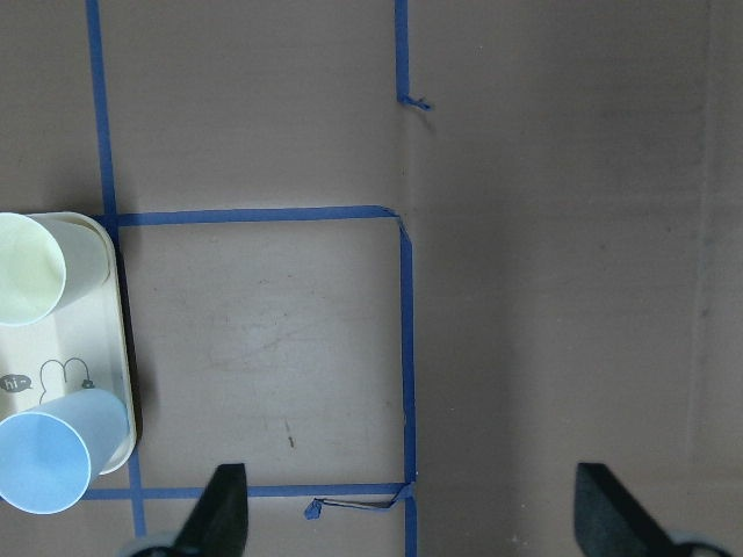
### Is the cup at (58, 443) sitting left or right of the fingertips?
left

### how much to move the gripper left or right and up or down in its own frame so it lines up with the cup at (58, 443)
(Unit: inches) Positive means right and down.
-10.8, 4.2

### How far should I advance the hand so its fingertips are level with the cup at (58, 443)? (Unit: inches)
10.5

